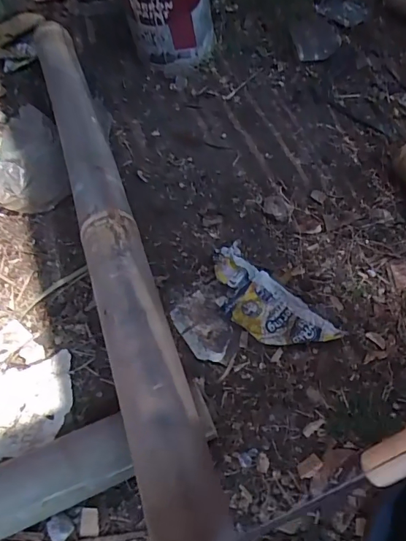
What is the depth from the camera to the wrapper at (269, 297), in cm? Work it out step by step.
Edge pixels: (219, 250), (329, 341)
True size across the view ~ 20.2 cm
Apparent size = sqrt((329 - 219)**2 + (341 - 250)**2) = 143 px
Focal length ~ 450 px
Distance from the camera = focal length * true size / apparent size = 450 * 20.2 / 143 = 63.6 cm
